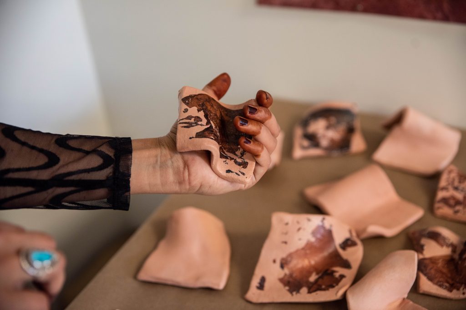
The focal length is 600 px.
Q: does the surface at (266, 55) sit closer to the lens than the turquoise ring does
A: no
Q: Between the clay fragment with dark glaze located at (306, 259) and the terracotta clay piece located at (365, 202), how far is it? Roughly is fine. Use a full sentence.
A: Measured in 3D, the distance from the terracotta clay piece located at (365, 202) to the clay fragment with dark glaze located at (306, 259) is 11 cm.
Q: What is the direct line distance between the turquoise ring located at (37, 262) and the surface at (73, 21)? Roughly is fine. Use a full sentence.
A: The surface at (73, 21) lies at a distance from the turquoise ring located at (37, 262) of about 48 cm.
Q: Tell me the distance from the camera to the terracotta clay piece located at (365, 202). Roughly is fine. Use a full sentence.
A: The terracotta clay piece located at (365, 202) sits 59 cm from the camera.
